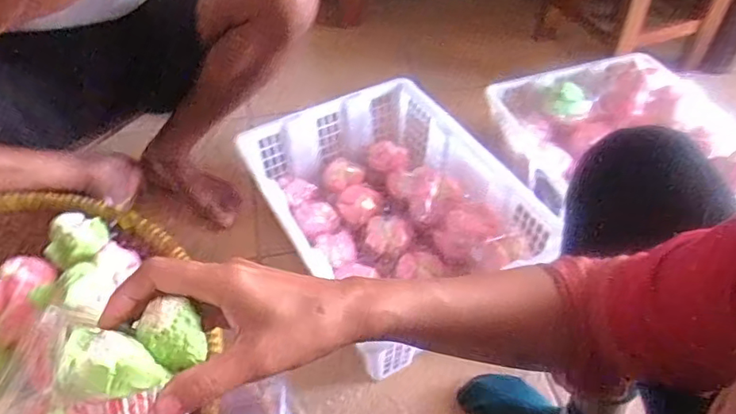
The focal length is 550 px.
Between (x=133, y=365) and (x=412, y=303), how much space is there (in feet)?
0.538

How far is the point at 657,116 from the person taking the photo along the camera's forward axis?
96.4 cm

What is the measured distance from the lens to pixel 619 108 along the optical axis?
1.068m

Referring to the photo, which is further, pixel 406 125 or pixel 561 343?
pixel 406 125

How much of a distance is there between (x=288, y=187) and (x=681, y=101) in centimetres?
70.6

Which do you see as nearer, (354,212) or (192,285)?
(192,285)

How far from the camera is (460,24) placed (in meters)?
1.728

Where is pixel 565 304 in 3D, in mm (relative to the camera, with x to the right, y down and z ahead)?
(137, 68, 383)

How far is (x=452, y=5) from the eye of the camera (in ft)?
5.534

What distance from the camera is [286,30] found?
0.858 metres

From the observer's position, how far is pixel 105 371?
0.268 metres

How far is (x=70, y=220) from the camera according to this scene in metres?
0.726

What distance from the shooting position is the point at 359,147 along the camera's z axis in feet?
3.532

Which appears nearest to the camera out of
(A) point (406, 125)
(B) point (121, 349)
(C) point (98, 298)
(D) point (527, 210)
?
(B) point (121, 349)

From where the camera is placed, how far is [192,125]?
1.001m

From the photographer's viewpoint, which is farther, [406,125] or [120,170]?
[406,125]

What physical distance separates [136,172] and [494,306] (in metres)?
0.811

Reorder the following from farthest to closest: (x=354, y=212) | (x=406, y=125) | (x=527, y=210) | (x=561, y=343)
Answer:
1. (x=406, y=125)
2. (x=354, y=212)
3. (x=527, y=210)
4. (x=561, y=343)

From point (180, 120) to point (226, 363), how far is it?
797 millimetres

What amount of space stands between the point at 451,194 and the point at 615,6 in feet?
3.383

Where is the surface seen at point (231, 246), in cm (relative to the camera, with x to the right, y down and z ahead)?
(-25.1, 7.2, 101.0)

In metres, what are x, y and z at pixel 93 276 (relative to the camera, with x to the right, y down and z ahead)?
(-0.314, 0.080, 0.631)

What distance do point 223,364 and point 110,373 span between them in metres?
0.054
